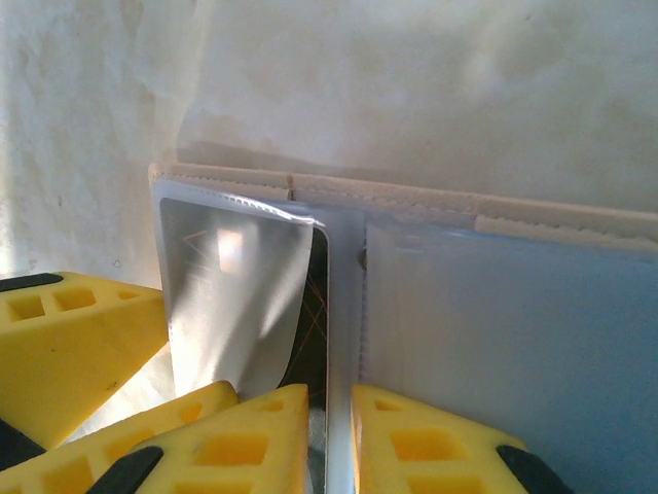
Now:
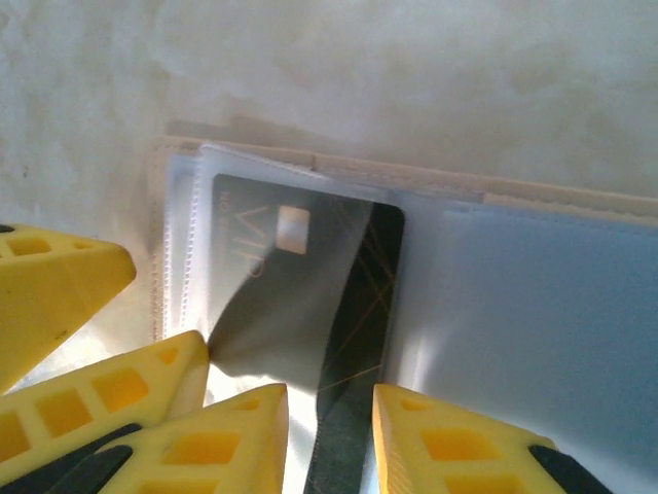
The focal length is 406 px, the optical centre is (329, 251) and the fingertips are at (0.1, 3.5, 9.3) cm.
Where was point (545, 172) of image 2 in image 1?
[551, 182]
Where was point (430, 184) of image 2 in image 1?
[414, 205]
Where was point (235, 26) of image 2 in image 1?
[204, 37]
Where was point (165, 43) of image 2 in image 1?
[146, 65]
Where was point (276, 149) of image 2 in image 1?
[252, 171]
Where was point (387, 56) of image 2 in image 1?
[352, 52]
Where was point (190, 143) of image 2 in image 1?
[179, 169]
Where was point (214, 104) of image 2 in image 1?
[196, 124]
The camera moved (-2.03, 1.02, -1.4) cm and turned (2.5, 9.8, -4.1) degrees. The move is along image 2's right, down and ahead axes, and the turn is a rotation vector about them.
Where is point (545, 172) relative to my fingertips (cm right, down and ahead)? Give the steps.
Match in image 1: (551, 182)
Lens distortion: small
Corrected for the turn = (551, 182) rotated by (-2.5, -9.8, 4.1) degrees = (470, 217)
Shift in x = 470 - 545 = -75 px
Pixels from centre = 470 - 329 = 141 px
Depth = (focal length * move right - pixels from centre * move ahead) / shift = (406 * (-2.03) - 141 * (-1.4)) / (-75) = (-824.18 - (-197.4)) / (-75) = -626.78 / (-75) = 8.4 cm
Right of the camera = (x - centre x) * depth / focal length = (545 - 329) * 8.4 / 406 = 4.5 cm
Down from the camera = (y - centre y) * depth / focal length = (172 - 251) * 8.4 / 406 = -1.6 cm
Offset = (right, down, depth) - fingertips = (4.5, -1.6, 8.4) - (0.1, 3.5, 9.3) = (4.4, -5.1, -0.9) cm
Between the fingers? no
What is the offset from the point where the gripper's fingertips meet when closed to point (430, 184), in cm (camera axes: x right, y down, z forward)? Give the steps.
Match in image 1: (414, 205)
Lens distortion: small
Corrected for the turn = (414, 205) rotated by (-2.5, -9.8, 4.1) degrees = (346, 227)
Shift in x = 346 - 430 = -84 px
Pixels from centre = 346 - 329 = 17 px
Depth = (focal length * move right - pixels from centre * move ahead) / shift = (406 * (-2.03) - 17 * (-1.4)) / (-84) = (-824.18 - (-23.8)) / (-84) = -800.38 / (-84) = 9.5 cm
Right of the camera = (x - centre x) * depth / focal length = (430 - 329) * 9.5 / 406 = 2.4 cm
Down from the camera = (y - centre y) * depth / focal length = (184 - 251) * 9.5 / 406 = -1.6 cm
Offset = (right, down, depth) - fingertips = (2.4, -1.6, 9.5) - (0.1, 3.5, 9.3) = (2.3, -5.1, 0.2) cm
Between the fingers? no
